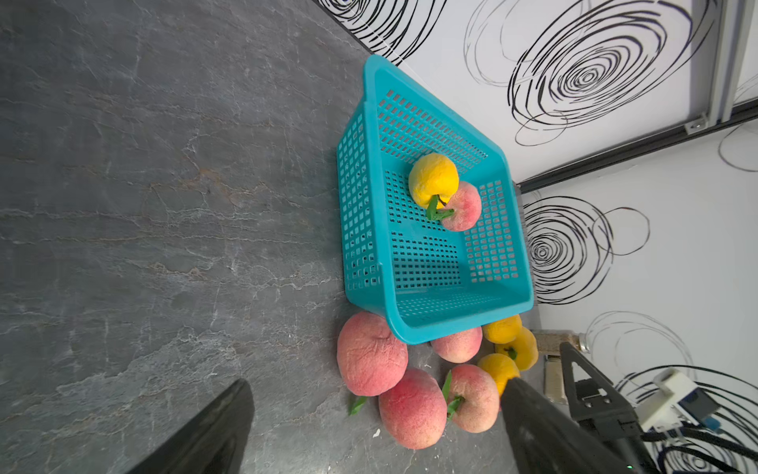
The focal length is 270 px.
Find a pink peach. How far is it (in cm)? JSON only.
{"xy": [372, 356], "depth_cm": 24.6}
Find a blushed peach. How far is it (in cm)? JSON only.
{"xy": [456, 348], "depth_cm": 35.1}
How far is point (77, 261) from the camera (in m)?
0.172
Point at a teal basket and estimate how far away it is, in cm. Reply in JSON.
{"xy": [440, 280], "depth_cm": 44.4}
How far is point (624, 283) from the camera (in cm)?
68.9
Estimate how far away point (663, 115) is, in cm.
63.4
